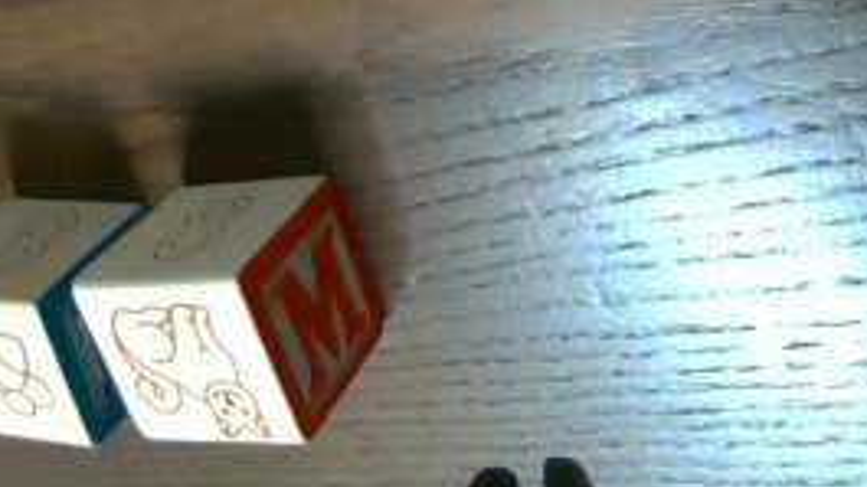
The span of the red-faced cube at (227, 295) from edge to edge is 41 mm.
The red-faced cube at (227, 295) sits 144 mm from the camera.
